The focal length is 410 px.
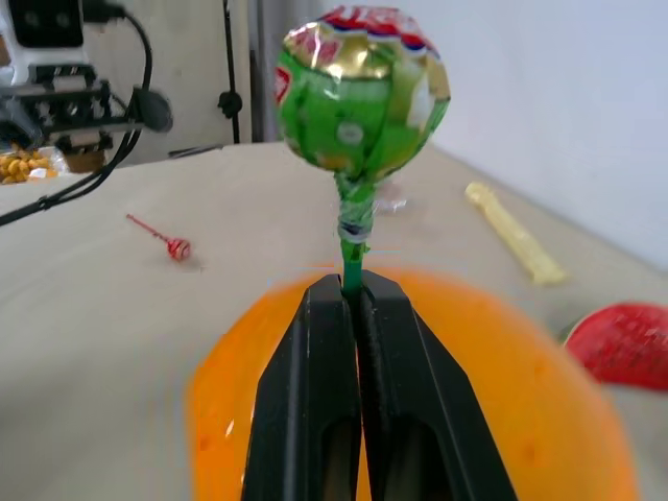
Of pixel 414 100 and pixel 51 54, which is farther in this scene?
pixel 51 54

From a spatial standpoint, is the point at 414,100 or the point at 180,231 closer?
the point at 414,100

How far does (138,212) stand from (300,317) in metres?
0.491

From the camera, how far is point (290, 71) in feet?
0.271

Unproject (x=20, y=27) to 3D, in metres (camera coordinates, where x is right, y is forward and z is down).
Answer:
(-0.173, 0.231, -0.125)

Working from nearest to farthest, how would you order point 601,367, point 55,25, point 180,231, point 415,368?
point 415,368 < point 55,25 < point 601,367 < point 180,231

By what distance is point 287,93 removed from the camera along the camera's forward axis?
0.082m

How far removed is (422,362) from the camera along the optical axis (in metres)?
0.065

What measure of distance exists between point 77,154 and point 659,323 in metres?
0.476

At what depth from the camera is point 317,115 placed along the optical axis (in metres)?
0.080

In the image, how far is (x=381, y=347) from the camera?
67 millimetres

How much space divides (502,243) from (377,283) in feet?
1.609

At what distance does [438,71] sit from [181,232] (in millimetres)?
437

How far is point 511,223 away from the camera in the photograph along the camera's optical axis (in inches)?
21.37

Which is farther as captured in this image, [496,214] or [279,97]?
[496,214]

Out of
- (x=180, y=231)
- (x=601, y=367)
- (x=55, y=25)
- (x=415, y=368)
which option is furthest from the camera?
(x=180, y=231)

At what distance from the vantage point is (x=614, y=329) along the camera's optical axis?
1.143 feet

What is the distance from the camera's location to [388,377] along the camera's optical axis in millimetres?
62

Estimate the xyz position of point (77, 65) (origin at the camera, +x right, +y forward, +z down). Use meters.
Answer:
(-0.152, 0.249, -0.112)

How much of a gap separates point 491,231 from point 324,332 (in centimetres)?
53.2

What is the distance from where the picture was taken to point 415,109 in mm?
78

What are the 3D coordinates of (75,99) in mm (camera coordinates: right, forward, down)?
(-151, 245, -90)

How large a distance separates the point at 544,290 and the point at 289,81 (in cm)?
45.5
